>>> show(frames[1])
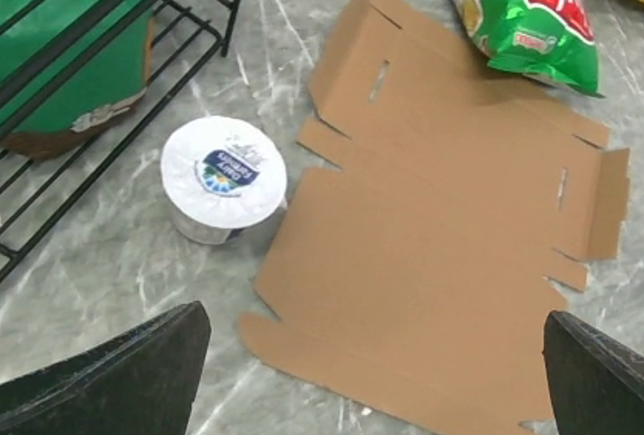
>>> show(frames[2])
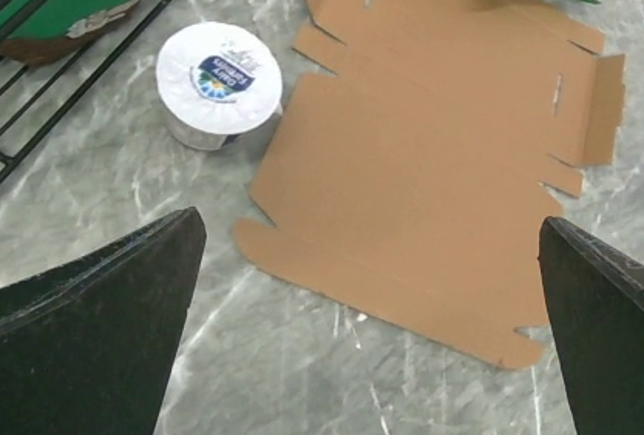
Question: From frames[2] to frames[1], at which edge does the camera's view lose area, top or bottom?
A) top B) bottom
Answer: B

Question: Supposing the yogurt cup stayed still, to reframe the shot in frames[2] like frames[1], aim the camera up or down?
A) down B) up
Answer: B

